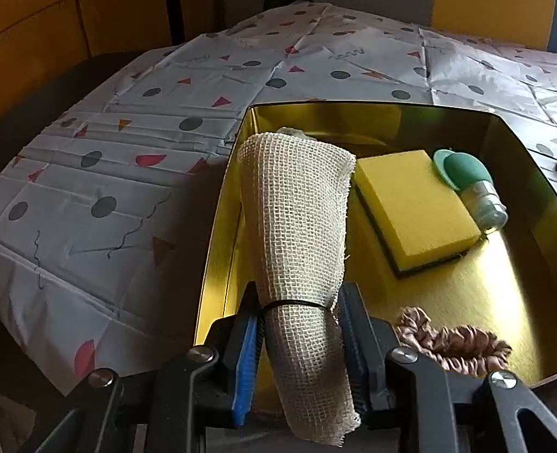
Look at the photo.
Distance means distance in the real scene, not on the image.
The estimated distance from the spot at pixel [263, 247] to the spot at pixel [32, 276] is 11 in.
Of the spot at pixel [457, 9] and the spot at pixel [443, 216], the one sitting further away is the spot at pixel [457, 9].
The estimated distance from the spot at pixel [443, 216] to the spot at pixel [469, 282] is 2 in.
